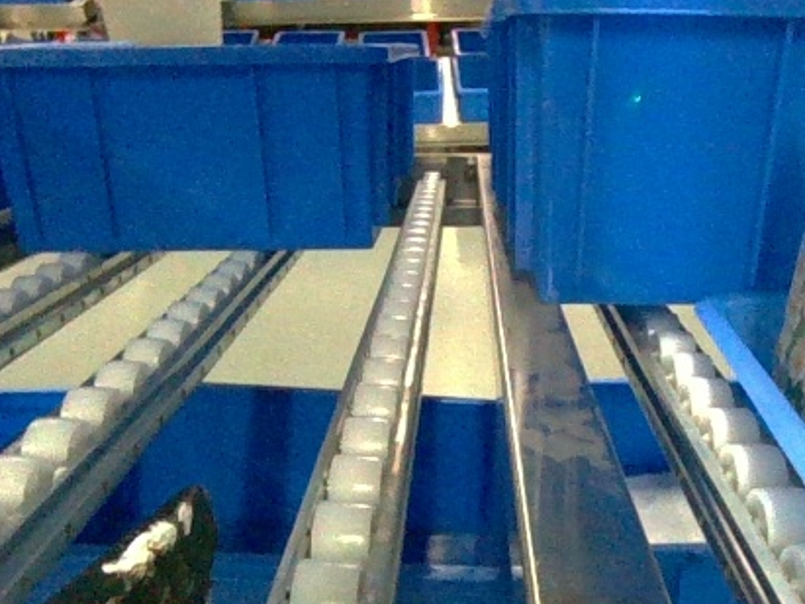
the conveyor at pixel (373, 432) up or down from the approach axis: Down.
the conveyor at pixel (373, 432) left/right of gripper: Left.
